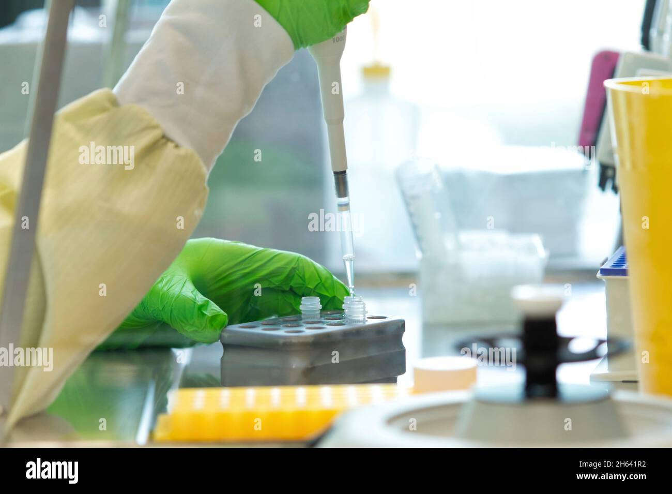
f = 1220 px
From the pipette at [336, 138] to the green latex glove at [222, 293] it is 12.6 centimetres.
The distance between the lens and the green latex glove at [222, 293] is 72.6 centimetres.
